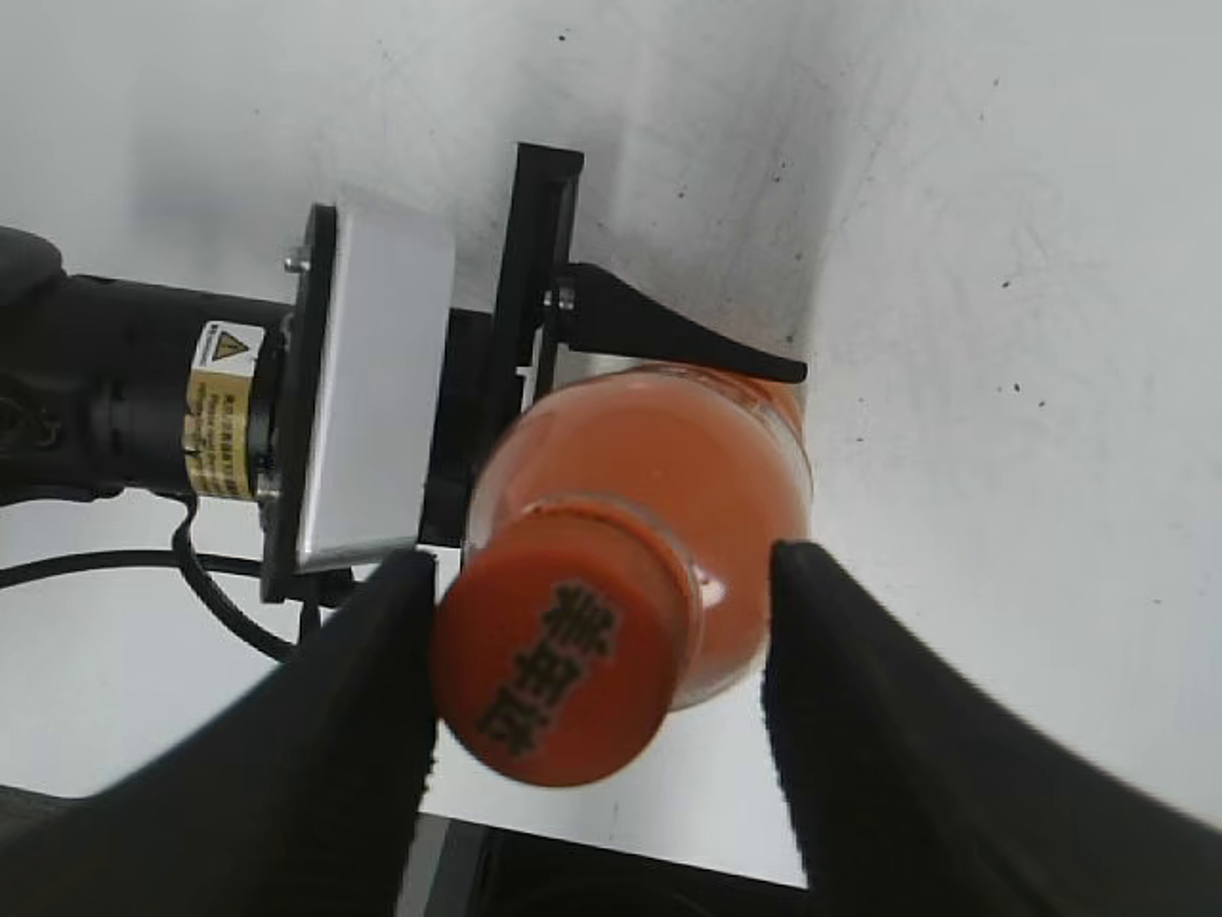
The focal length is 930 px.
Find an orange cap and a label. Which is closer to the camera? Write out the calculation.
Orange cap: pixel (562, 631), depth ~ 10.8 cm
Label: pixel (226, 352), depth ~ 24.4 cm
Comparison: 10.8 < 24.4
Closer to the camera: orange cap
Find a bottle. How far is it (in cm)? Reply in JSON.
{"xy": [587, 591], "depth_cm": 10.8}
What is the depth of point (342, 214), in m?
0.176
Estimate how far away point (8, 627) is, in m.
0.392
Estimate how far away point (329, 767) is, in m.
0.077
